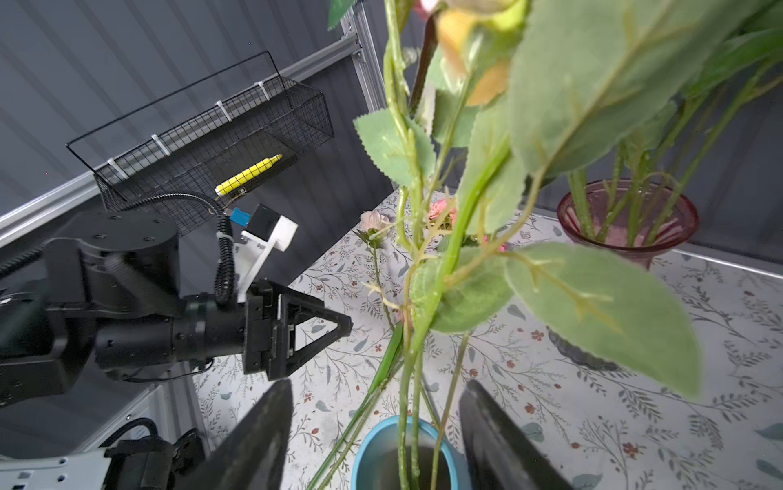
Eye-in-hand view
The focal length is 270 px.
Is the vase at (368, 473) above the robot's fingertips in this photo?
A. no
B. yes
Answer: A
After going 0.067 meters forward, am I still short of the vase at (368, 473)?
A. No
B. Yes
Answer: A
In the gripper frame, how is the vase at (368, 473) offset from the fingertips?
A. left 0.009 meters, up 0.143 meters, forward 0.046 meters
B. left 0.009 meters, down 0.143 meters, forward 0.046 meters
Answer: B
